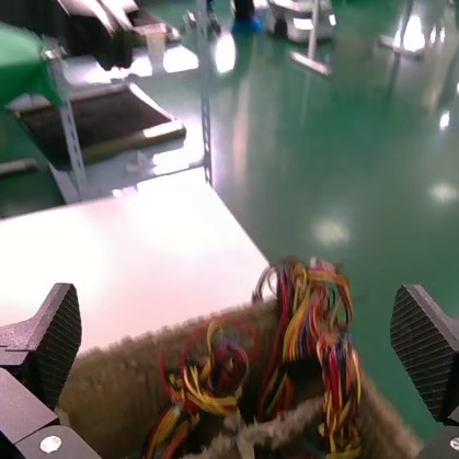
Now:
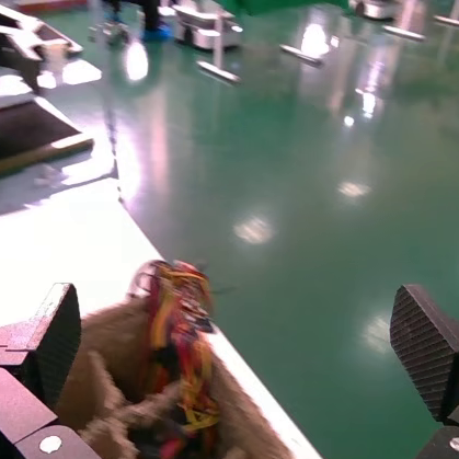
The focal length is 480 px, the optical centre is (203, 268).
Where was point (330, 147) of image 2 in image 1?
[424, 145]
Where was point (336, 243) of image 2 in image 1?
[432, 250]
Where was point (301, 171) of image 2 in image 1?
[395, 171]
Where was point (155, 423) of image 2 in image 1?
[283, 445]
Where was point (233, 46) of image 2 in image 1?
[327, 38]
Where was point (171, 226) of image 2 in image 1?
[254, 220]
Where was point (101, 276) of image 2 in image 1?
[197, 269]
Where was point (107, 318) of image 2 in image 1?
[231, 321]
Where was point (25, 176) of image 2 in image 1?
[117, 163]
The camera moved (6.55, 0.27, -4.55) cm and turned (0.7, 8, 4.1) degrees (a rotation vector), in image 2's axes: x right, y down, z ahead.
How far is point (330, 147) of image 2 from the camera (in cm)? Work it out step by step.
Same point in image 1: (424, 145)
Lens distortion: small
Without the rotation = (424, 145) rotated by (-0.7, -8, -4.1) degrees = (338, 145)
Parallax in x = 338 − 330 = 8 px, too small to triangulate
Depth by eye ≈ 299.5 cm
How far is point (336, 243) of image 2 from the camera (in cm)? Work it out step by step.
Same point in image 1: (432, 250)
Lens distortion: small
Without the rotation = (432, 250) rotated by (-0.7, -8, -4.1) degrees = (353, 244)
Parallax in x = 353 − 336 = 17 px
Pixels from centre = 353 − 203 = 150 px
Depth = (focal length × move right − pixels from centre × move ahead) / parallax = (480 × 6.55 − 150 × (-4.55)) / 17 = (3144 − (-682.5)) / 17 = 3826.5 / 17 = 225.1 cm
